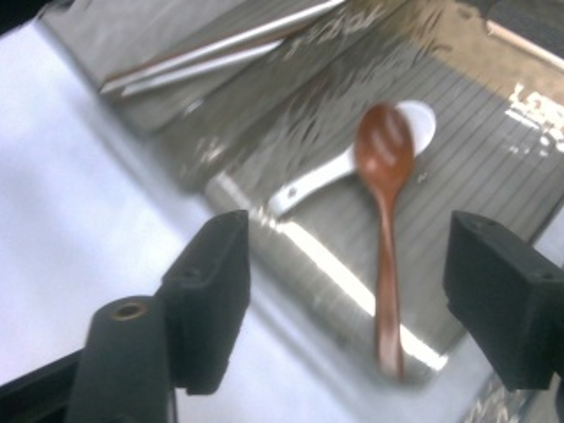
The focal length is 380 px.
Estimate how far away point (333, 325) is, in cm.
23.9
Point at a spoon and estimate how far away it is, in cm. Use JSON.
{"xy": [385, 148], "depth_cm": 25.6}
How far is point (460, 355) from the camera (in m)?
0.23
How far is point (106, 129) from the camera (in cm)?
31.8
